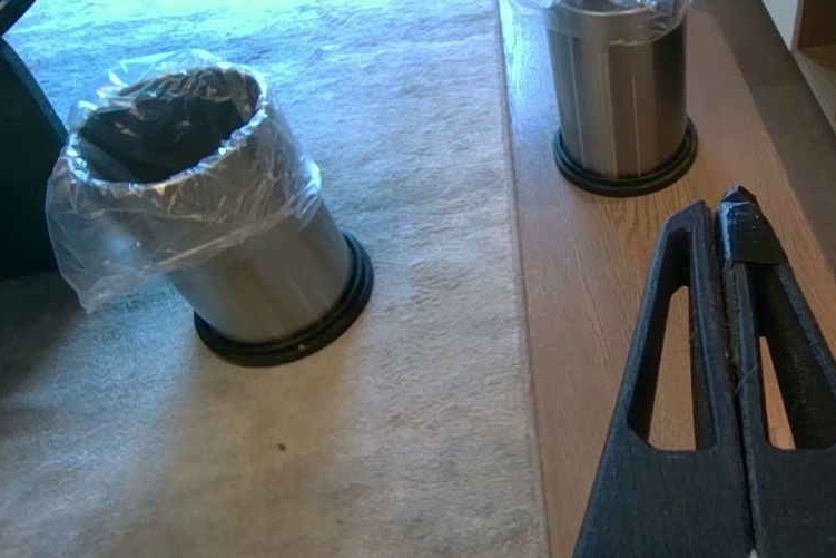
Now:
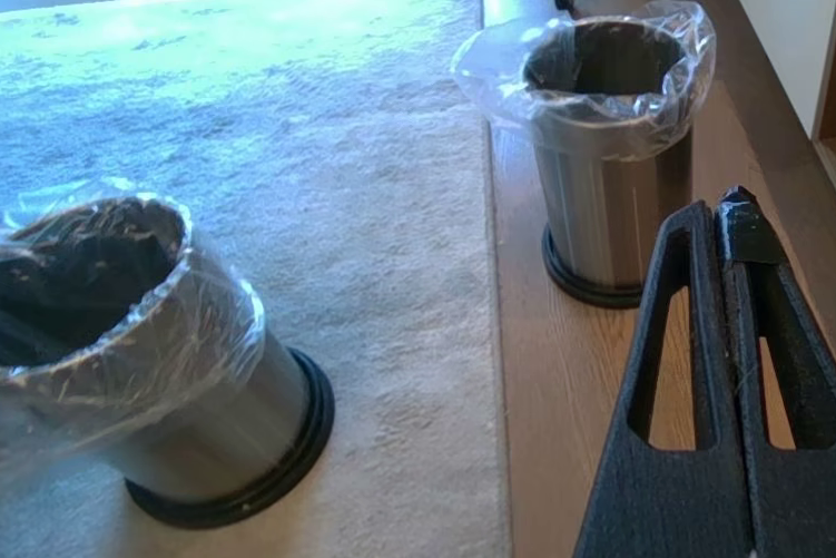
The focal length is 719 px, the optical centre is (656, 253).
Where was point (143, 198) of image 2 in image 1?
[222, 67]
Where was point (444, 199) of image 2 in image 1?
[465, 111]
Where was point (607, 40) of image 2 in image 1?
out of view
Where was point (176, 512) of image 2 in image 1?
[240, 350]
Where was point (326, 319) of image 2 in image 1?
[363, 206]
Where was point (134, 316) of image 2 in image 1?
[225, 149]
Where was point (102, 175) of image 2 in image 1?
hidden
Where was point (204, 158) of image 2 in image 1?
hidden
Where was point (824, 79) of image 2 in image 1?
out of view
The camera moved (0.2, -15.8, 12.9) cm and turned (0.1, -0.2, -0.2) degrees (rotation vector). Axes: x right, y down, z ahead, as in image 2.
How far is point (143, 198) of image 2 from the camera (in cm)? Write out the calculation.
In image 1: (222, 67)
Lens distortion: small
Corrected for the turn = (222, 67) rotated by (-0.1, 0.2, 0.2) degrees = (226, 67)
Disparity in y = 67 - 198 = -131 px
Pixels from centre = 67 - 253 = -186 px
Depth = (focal length * move down - pixels from centre * move ahead) / disparity = (719 * (-15.8) - (-186) * 12.9) / (-131) = (-11360.2 - (-2399.4)) / (-131) = -8960.8 / (-131) = 68.4 cm
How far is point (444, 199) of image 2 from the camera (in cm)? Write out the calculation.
In image 1: (465, 111)
Lens distortion: small
Corrected for the turn = (465, 111) rotated by (-0.1, 0.2, 0.2) degrees = (468, 112)
Disparity in y = 112 - 199 = -87 px
Pixels from centre = 112 - 253 = -141 px
Depth = (focal length * move down - pixels from centre * move ahead) / disparity = (719 * (-15.8) - (-141) * 12.9) / (-87) = (-11360.2 - (-1818.9)) / (-87) = -9541.3 / (-87) = 109.7 cm
